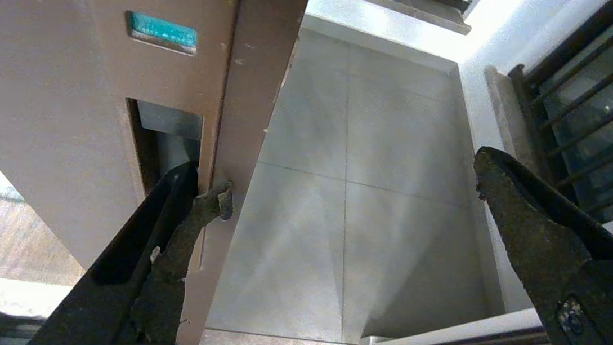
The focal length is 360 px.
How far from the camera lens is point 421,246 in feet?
4.38

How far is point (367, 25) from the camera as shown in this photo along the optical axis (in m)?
1.66

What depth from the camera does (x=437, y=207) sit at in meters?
1.41

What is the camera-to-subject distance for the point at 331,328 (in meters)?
1.15

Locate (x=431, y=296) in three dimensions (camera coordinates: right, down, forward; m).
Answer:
(0.445, 0.440, 1.269)

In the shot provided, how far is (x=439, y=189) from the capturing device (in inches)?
57.12

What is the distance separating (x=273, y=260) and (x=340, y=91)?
0.77 meters

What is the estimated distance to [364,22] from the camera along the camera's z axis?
64.78 inches

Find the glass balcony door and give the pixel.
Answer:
[65, 111]

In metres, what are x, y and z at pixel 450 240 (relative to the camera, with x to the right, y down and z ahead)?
(0.552, 0.262, 1.370)

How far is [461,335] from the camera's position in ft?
2.31

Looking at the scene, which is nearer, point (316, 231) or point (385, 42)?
point (316, 231)

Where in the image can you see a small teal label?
[161, 29]

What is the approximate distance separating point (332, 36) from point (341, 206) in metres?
0.80

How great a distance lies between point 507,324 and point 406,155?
3.129 feet

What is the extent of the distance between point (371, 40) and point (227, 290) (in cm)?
128.5

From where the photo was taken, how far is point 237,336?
107.2 centimetres
